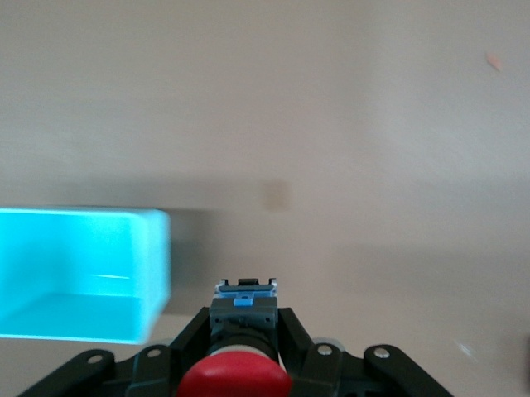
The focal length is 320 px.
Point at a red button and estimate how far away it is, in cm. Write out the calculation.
Pixel: (237, 376)
Endpoints: (185, 373), (286, 373)
Apparent span = 286 - 185 = 101 px
Real span ~ 3.2 cm
Depth = focal length * real span / apparent span = 320 * 3.2 / 101 = 10.1 cm
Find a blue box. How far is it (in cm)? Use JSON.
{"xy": [79, 273], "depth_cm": 32.8}
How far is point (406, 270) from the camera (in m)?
0.31
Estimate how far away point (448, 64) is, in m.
0.28
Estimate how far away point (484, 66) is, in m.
0.28
